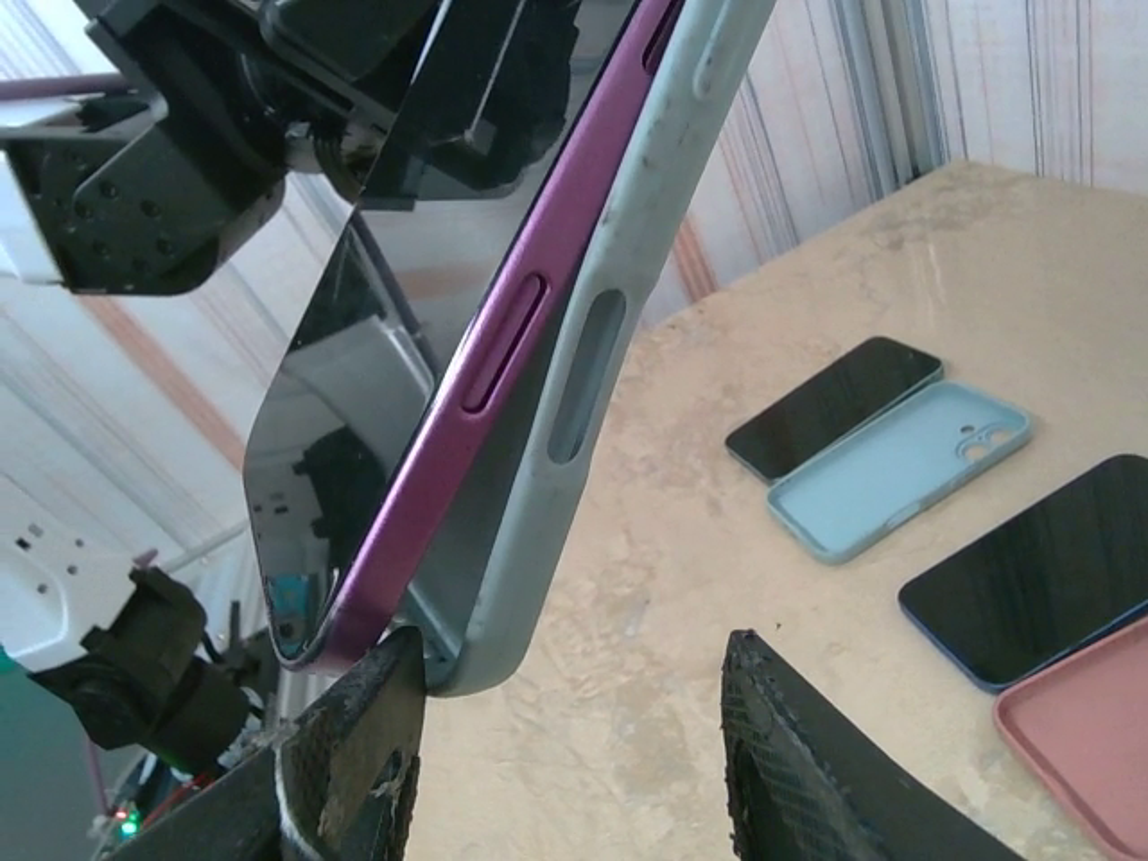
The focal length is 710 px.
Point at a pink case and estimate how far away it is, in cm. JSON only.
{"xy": [1095, 736], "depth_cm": 28.4}
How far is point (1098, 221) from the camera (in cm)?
53.5
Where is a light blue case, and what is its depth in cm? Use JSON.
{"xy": [906, 470], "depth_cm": 42.7}
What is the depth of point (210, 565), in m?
0.74
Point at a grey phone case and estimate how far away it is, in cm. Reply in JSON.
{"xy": [601, 341], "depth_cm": 9.5}
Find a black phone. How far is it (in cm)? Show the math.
Location: (834, 404)
Opposite edges: (743, 460), (918, 350)
Size in pixels = sqrt((918 - 743)^2 + (460 - 350)^2) = 207 px
Real size: about 14.7 cm
Depth = focal length * real size / size in pixels = 710 * 14.7 / 207 = 50.4 cm
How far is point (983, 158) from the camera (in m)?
0.67
